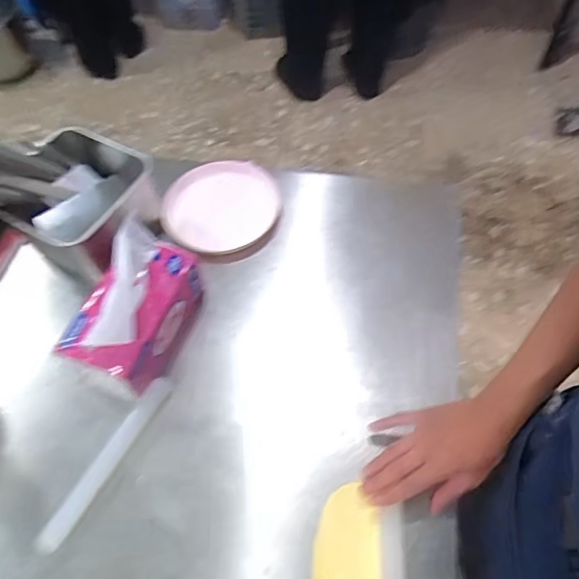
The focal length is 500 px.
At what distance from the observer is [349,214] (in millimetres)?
792

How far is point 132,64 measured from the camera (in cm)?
226.6

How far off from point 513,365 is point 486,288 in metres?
1.12

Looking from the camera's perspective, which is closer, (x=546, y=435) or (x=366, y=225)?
(x=546, y=435)

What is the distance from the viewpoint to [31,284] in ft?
2.48

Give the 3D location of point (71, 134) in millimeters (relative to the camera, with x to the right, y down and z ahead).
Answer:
(-316, -225, 729)

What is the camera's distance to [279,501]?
1.889 feet

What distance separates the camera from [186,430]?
61.8 centimetres

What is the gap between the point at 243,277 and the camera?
746 mm

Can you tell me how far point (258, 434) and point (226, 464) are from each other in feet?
0.17

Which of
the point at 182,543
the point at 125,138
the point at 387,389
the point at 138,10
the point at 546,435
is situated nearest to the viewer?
the point at 546,435

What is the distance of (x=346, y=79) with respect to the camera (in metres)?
2.17

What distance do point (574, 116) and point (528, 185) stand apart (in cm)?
29.7

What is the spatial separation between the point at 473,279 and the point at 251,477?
1.18 meters

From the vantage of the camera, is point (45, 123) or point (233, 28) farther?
point (233, 28)

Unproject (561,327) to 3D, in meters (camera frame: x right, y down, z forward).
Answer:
(0.249, 0.035, 0.460)

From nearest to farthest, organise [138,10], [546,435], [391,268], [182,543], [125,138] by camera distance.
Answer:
[546,435], [182,543], [391,268], [125,138], [138,10]

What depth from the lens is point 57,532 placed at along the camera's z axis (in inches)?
22.36

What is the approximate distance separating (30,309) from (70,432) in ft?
0.70

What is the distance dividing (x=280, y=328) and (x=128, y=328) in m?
0.20

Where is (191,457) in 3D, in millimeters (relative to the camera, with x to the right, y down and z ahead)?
(-117, 201, 603)

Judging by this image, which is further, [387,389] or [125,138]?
[125,138]

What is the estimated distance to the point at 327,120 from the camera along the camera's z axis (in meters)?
1.93
